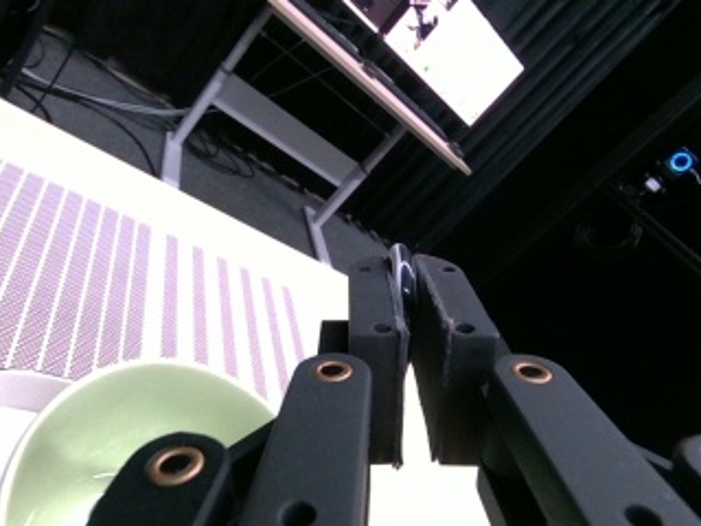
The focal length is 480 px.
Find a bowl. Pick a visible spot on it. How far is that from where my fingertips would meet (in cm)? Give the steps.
Where the fingertips would meet: pixel (399, 294), depth ≈ 11.4 cm
Bowl: pixel (141, 399), depth ≈ 19.9 cm
Forward = object depth - fingertip depth = 19.9 - 11.4 = 8.5 cm
Right of the fingertips ≈ -10.1 cm
Down from the fingertips ≈ 5.0 cm
Distance = √(forward² + right² + down²) = √(8.5² + (-10.1)² + 5.0²) = 14.1 cm
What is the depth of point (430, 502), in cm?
37.2
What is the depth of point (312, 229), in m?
2.272
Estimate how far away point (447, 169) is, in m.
2.612
